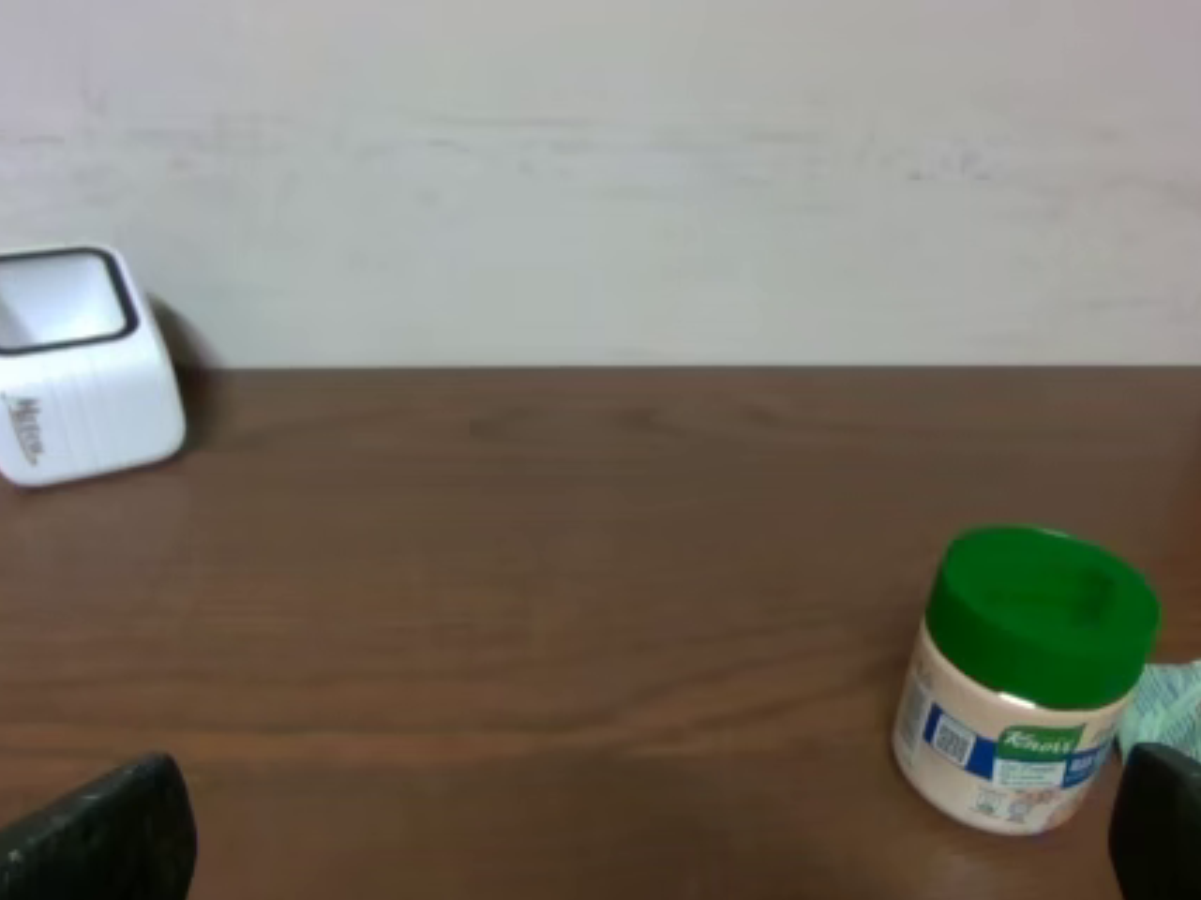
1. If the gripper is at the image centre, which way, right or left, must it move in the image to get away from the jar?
Left.
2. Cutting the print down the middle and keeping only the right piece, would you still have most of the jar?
Yes.
